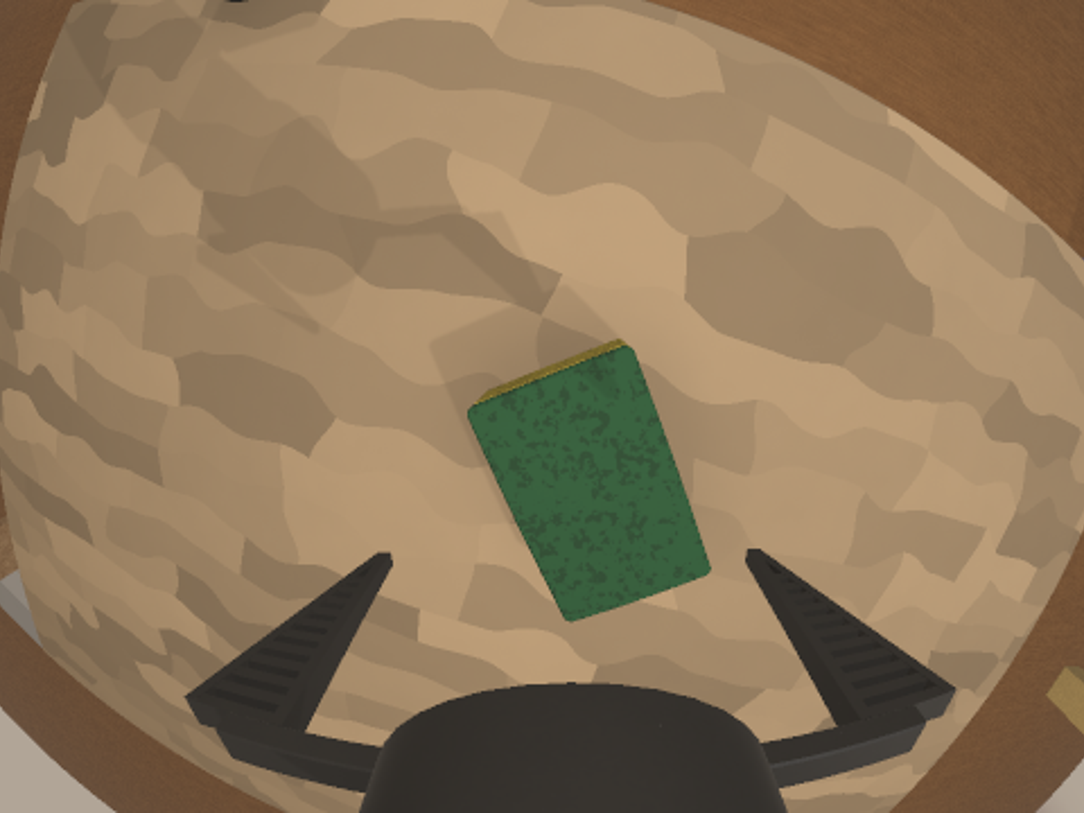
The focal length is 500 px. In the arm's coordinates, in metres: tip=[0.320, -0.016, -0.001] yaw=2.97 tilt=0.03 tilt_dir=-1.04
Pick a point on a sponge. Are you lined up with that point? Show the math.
Sponge: pixel (590, 479)
Spot straight below the gripper: (571, 485)
Error right in the image ~ 0.008 m
Error up in the image ~ 0.002 m
Image right, in the arm's axes = (cos(yaw), sin(yaw)) = (cos(2.97), sin(2.97)) = (-0.985, 0.171)
Image up, in the arm's axes = (-sin(yaw), cos(yaw)) = (-0.171, -0.985)
Move = error right * image right + error up * image up = 0.008 * (-0.985, 0.171) + 0.002 * (-0.171, -0.985) = (-0.008, -0.001) m
Goal = tip + move = (0.320, -0.016) + (-0.008, -0.001) = (0.312, -0.017) m
Length of the move = sqrt((-0.008)**2 + (-0.001)**2) = 0.008 m
Lined up (within 0.02 m)? 0.008 < 0.02, so yes
